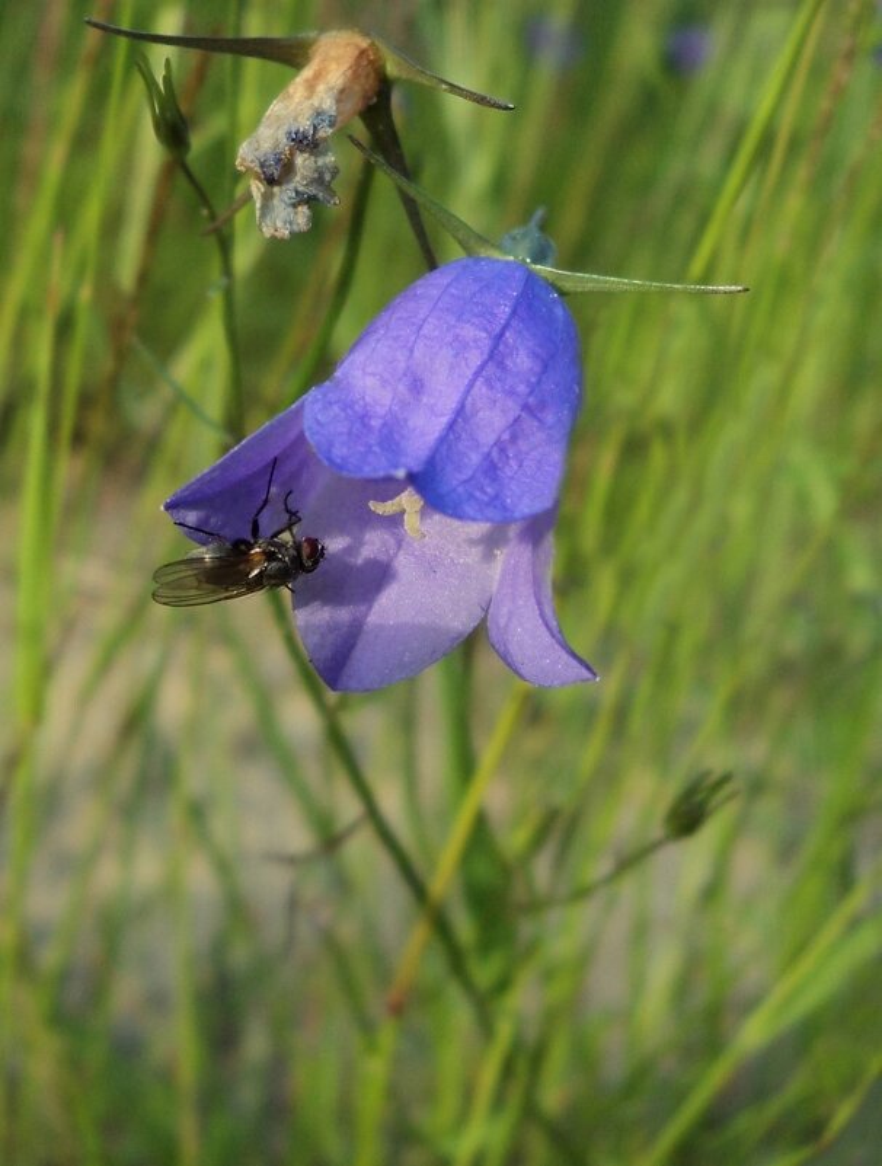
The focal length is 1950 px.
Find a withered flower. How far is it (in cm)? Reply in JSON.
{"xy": [312, 114], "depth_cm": 7.9}
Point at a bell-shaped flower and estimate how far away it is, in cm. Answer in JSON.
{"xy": [386, 565], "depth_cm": 9.3}
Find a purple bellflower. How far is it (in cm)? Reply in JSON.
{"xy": [422, 482], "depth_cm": 7.8}
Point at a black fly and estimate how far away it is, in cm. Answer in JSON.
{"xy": [237, 562], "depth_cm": 9.3}
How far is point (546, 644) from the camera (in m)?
0.08
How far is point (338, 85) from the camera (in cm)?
7.9
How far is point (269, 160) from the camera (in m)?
0.08
